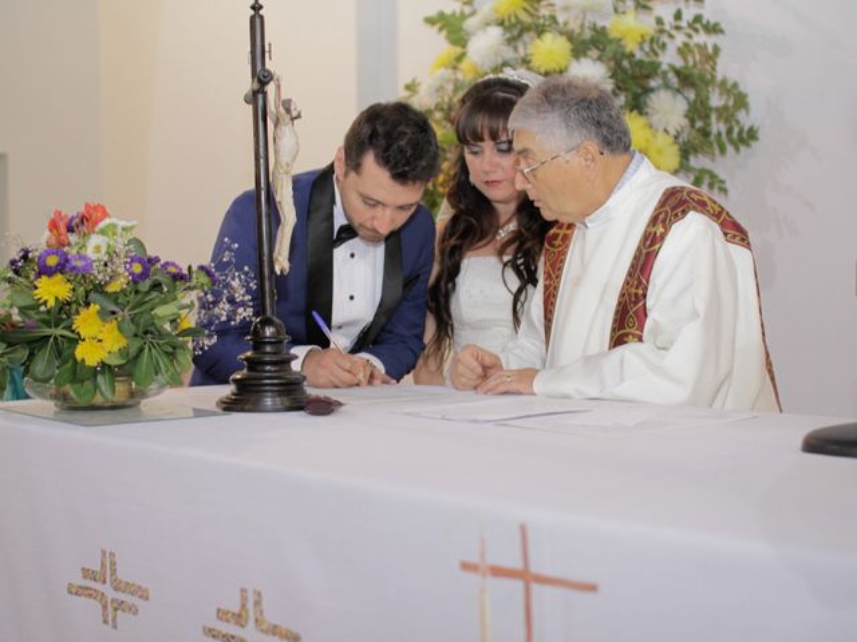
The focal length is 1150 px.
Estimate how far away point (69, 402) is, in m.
2.654
